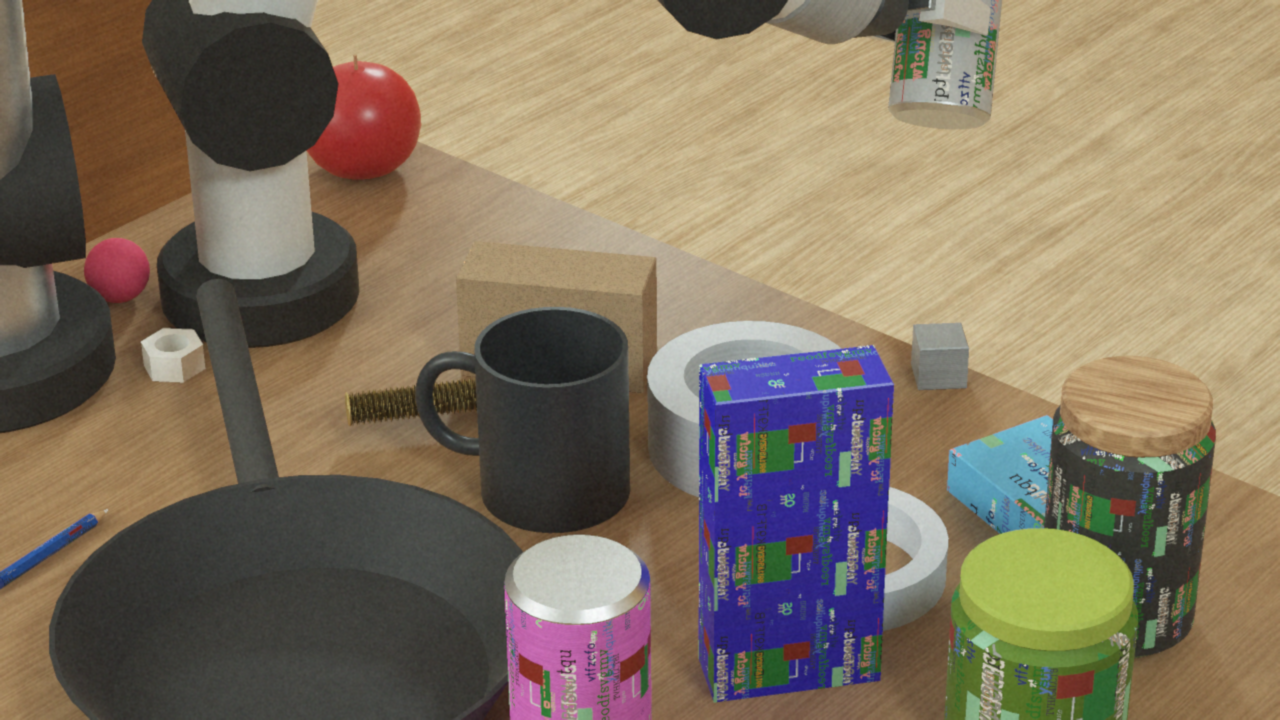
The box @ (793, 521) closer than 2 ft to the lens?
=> No.
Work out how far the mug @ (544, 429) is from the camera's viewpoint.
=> 4.8 ft.
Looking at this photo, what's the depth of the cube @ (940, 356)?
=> 5.3 ft.
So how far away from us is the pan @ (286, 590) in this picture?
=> 4.7 ft.
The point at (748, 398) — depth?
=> 4.2 ft.
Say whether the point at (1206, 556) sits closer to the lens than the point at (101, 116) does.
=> Yes.
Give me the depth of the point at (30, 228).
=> 5.1 ft.
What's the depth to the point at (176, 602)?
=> 4.7 ft.
